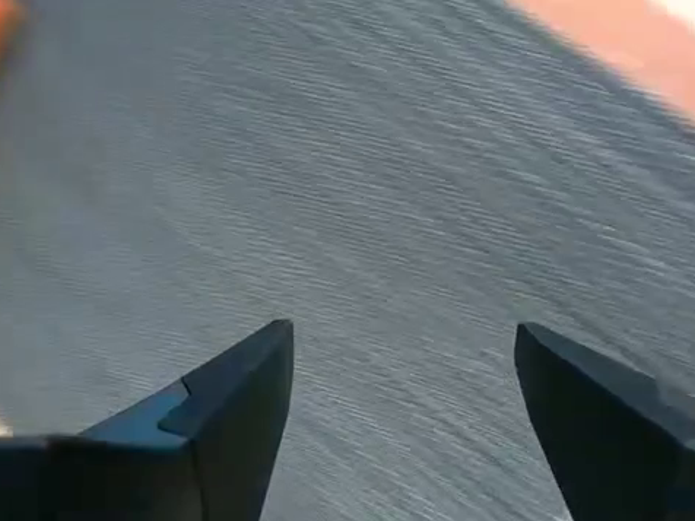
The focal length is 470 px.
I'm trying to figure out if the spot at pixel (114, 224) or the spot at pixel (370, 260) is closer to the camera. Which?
spot at pixel (370, 260)
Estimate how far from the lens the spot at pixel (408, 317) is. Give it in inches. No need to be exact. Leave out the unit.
8
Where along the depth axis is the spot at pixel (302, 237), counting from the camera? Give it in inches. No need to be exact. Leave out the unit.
8
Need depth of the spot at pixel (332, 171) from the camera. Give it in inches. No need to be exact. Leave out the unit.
8
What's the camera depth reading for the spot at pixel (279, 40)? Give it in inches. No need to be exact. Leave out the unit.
8
